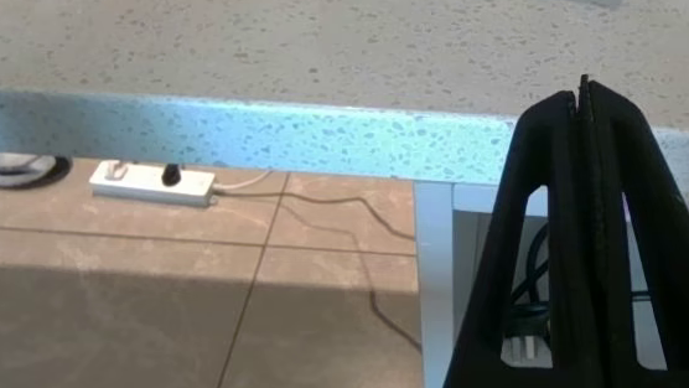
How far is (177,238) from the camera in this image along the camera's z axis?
1281 millimetres

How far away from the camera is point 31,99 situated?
0.36m

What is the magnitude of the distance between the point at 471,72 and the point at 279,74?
80 mm

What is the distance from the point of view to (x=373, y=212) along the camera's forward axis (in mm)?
1265

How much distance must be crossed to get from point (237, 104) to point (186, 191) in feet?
3.31

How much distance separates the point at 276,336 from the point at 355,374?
0.12 metres

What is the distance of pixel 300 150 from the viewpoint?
34.7 cm

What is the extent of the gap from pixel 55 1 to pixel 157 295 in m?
0.86

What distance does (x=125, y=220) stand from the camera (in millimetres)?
1318

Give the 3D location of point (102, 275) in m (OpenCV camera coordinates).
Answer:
(-0.335, 0.114, 1.254)

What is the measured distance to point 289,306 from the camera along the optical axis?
45.90 inches

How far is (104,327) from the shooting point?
1.19 m

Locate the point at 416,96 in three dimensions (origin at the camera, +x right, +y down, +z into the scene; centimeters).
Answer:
(3.0, -4.0, 32.4)

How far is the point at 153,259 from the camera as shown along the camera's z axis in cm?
126.2

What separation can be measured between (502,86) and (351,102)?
0.06 metres

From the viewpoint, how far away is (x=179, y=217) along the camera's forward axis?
1.30 metres

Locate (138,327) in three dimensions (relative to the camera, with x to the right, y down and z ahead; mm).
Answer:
(-269, 179, 1181)

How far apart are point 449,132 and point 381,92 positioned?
1.28 inches
